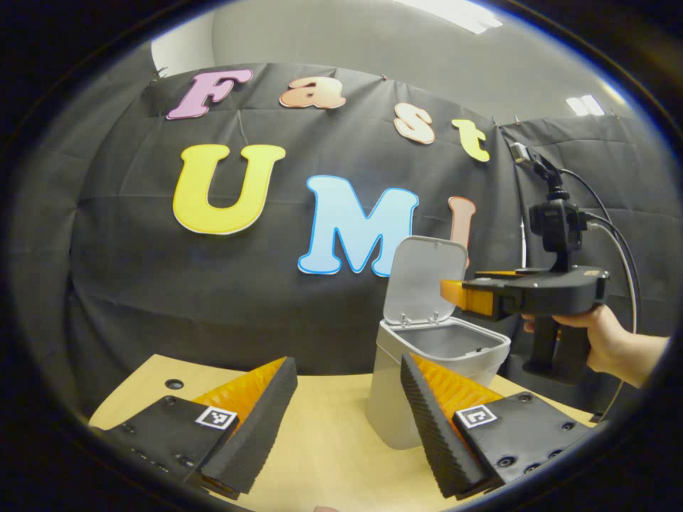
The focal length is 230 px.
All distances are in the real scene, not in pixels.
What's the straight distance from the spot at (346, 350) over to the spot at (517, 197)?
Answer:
In the real scene, the spot at (346, 350) and the spot at (517, 197) are separated by 1272 mm, point to point.
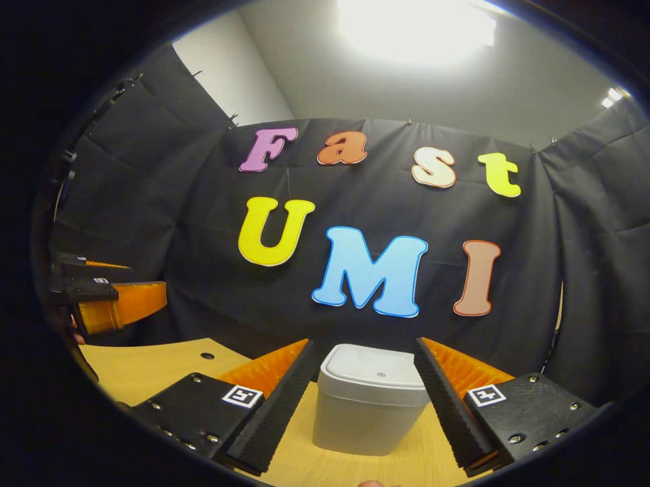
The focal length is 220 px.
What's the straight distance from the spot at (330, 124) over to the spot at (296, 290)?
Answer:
In the real scene, the spot at (330, 124) and the spot at (296, 290) are separated by 908 mm, point to point.
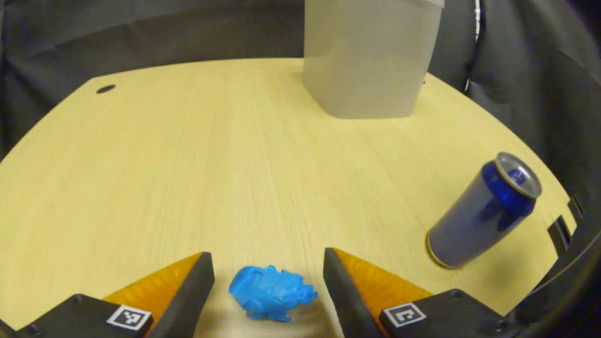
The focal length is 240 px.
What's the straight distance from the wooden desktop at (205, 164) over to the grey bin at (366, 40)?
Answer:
In the real scene, the wooden desktop at (205, 164) and the grey bin at (366, 40) are separated by 304 mm, point to point.
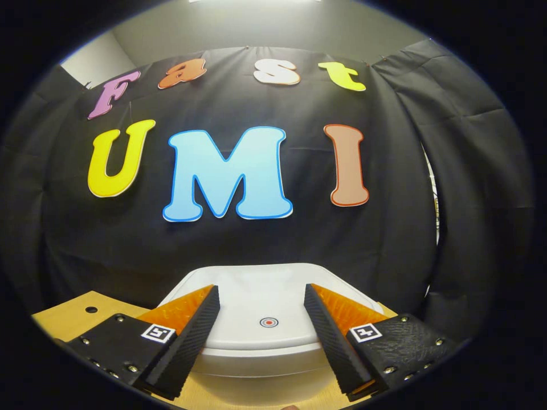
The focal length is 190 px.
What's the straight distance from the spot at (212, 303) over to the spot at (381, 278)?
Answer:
In the real scene, the spot at (212, 303) and the spot at (381, 278) are separated by 655 mm, point to point.
